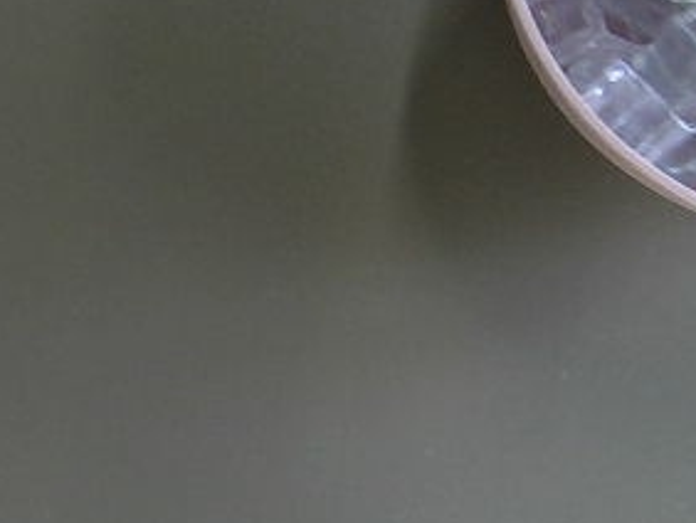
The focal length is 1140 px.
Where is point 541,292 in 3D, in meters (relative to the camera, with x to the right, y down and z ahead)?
(0.067, 0.011, 0.409)

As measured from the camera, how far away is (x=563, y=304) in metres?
0.409

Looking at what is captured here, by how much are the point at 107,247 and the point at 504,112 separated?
0.490ft

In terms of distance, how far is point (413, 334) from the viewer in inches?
16.01

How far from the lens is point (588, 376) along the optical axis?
1.338ft

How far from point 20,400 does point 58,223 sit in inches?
2.57

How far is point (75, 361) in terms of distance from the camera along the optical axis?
1.320 feet

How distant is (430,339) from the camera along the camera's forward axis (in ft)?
1.334

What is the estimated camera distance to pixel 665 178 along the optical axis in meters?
0.324

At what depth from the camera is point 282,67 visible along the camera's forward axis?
40.9 centimetres

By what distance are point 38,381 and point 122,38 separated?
12.8 cm

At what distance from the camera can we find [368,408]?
0.405 m

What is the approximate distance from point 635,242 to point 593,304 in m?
0.026

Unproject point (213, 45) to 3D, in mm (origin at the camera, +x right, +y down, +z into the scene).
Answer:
(-49, -78, 408)

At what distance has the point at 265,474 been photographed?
0.403 meters

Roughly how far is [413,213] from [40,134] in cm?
13.7

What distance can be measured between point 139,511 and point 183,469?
22 mm

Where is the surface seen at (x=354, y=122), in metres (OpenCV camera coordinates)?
(0.002, -0.050, 0.409)
